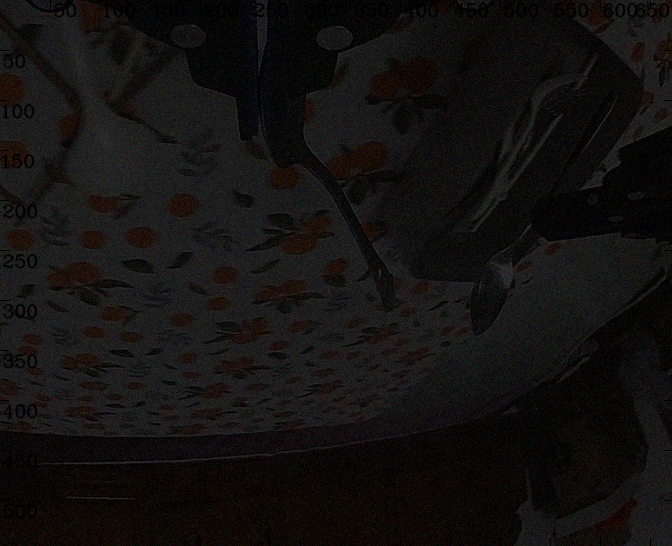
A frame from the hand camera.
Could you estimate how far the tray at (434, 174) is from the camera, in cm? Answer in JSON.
{"result_cm": 28.5}

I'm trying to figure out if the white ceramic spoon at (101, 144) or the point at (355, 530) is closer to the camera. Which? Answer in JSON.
{"result": "white ceramic spoon at (101, 144)"}

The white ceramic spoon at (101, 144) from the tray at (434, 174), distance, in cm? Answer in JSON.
{"result_cm": 20.3}

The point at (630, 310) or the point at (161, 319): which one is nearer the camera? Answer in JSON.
{"result": "point at (161, 319)"}

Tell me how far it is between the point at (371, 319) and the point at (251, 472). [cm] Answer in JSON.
{"result_cm": 99.6}

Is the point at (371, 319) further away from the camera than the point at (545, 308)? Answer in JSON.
{"result": false}

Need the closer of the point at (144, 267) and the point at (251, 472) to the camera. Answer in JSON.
{"result": "point at (144, 267)"}

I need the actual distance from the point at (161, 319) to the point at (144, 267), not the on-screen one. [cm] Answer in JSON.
{"result_cm": 7.5}

